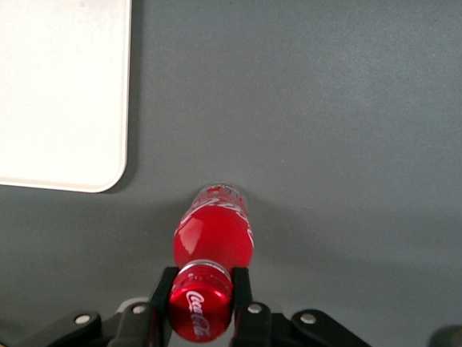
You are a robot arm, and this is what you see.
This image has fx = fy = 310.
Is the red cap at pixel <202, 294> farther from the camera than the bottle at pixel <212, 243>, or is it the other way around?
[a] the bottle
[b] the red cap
[a] the bottle

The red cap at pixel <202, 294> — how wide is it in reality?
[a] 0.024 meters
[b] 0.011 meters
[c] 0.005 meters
[a] 0.024 meters

